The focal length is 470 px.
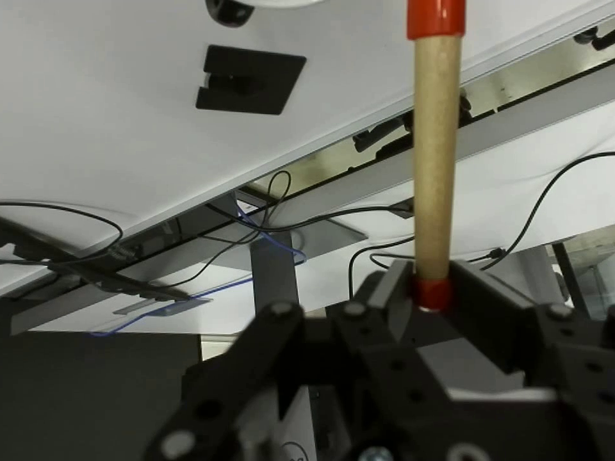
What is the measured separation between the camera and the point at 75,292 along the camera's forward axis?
3.219 feet

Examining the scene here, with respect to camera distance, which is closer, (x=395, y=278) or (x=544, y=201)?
(x=395, y=278)

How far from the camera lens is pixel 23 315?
1063 mm

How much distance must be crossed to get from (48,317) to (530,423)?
110.8 cm

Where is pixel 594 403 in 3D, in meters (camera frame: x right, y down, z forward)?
(0.053, 0.032, 0.083)

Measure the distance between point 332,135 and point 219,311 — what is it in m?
0.796

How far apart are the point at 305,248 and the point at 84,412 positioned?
0.723 meters

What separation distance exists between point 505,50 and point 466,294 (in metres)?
0.324

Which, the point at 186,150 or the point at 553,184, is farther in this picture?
the point at 553,184

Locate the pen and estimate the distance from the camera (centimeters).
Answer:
(435, 153), 14.0 centimeters

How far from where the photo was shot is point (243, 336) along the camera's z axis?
4.52 inches

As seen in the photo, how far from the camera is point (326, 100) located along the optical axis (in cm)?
43.5

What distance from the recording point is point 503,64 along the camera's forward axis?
1.319ft

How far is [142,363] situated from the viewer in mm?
1286

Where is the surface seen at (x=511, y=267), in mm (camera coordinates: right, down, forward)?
(679, 123, 1519)

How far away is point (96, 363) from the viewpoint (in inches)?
46.83

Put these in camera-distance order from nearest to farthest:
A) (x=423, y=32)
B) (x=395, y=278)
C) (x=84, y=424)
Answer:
(x=423, y=32) → (x=395, y=278) → (x=84, y=424)

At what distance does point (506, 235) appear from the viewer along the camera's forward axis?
952 mm
